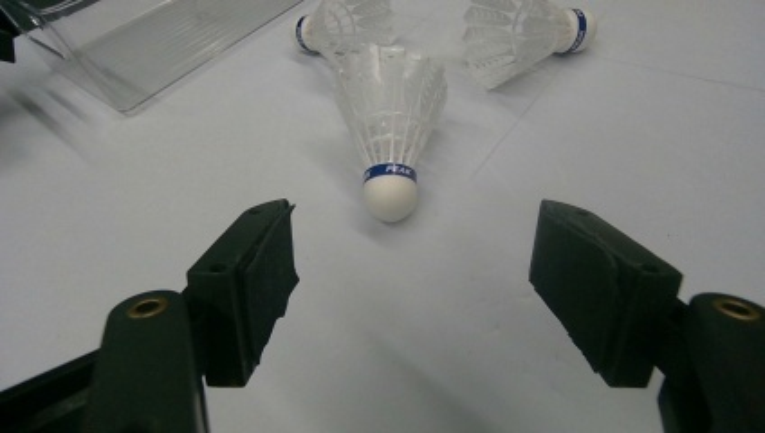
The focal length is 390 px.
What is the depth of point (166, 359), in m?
0.057
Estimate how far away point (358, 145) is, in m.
0.196
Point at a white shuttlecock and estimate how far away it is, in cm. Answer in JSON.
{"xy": [522, 33], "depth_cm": 22.4}
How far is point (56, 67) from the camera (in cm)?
35.8
